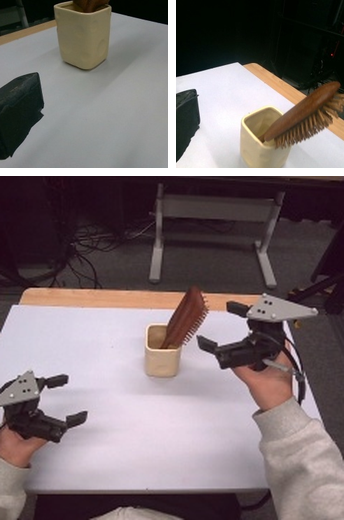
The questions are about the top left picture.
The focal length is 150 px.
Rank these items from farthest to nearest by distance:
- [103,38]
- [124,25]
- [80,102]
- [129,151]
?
[124,25]
[103,38]
[80,102]
[129,151]

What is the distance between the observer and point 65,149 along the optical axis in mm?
186

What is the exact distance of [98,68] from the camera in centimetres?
31.4

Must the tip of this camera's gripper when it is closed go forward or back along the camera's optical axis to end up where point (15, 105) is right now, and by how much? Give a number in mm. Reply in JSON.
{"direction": "back", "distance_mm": 42}

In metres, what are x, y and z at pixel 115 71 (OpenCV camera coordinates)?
(0.064, -0.027, 0.307)

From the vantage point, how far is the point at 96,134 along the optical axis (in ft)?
0.651

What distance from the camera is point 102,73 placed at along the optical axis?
0.987 feet

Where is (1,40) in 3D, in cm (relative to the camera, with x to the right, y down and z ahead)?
(-22.6, -12.0, 46.1)

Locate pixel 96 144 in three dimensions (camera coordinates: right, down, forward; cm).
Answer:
(1.6, 7.5, 18.8)

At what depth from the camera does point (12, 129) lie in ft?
0.215

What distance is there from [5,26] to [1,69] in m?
1.504

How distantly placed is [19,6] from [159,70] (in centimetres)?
165.2

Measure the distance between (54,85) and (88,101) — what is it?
74 mm

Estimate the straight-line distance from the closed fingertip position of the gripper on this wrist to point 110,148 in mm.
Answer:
107

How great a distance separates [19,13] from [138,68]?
1.619 meters

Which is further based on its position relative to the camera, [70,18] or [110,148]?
[70,18]

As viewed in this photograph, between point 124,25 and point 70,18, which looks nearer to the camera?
point 70,18

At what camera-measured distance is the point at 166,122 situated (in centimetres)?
20.6

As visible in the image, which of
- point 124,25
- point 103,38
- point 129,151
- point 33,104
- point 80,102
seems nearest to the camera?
point 33,104

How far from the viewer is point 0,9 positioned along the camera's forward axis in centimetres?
149.0

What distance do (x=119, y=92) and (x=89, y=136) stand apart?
9.6 cm

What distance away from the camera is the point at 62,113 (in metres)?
0.229

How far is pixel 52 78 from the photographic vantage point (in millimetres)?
295

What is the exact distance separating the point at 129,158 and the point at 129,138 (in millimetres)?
27

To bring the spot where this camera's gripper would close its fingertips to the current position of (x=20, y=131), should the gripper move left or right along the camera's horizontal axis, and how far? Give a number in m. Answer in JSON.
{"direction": "left", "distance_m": 0.054}

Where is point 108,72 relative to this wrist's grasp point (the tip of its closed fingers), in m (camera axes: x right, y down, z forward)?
(0.024, -0.025, 0.195)

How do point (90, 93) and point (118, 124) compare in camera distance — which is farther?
point (90, 93)
